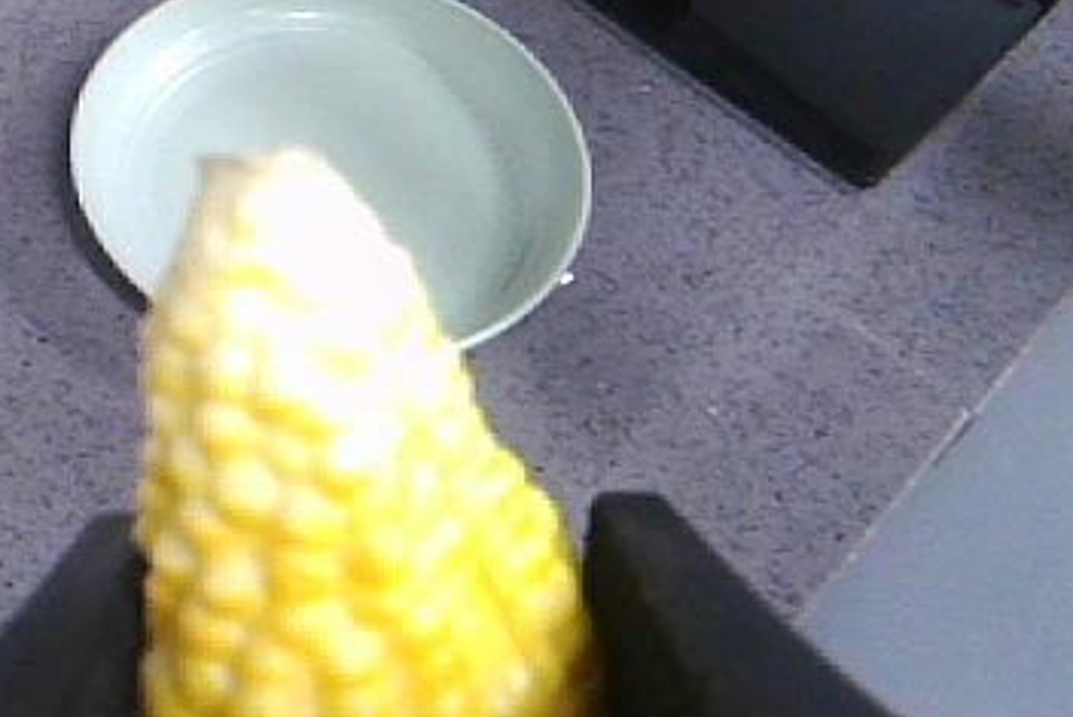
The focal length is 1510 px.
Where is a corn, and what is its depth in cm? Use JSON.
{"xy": [373, 672], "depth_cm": 9.7}
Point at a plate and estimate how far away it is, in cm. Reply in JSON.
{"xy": [364, 68], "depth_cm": 63.1}
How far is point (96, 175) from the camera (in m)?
0.565
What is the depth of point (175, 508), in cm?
10.2
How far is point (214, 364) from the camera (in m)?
0.100
